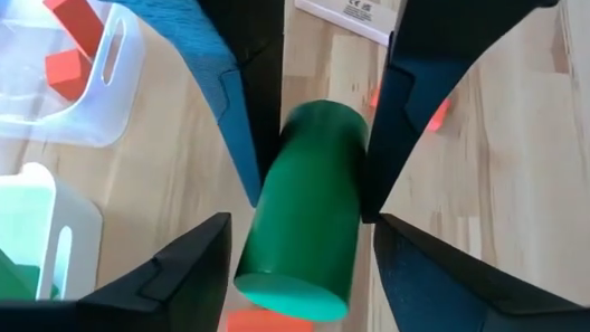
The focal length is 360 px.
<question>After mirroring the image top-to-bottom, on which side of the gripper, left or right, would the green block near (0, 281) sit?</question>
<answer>Left.</answer>
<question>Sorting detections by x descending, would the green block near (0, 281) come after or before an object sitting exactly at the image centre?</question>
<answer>After.</answer>
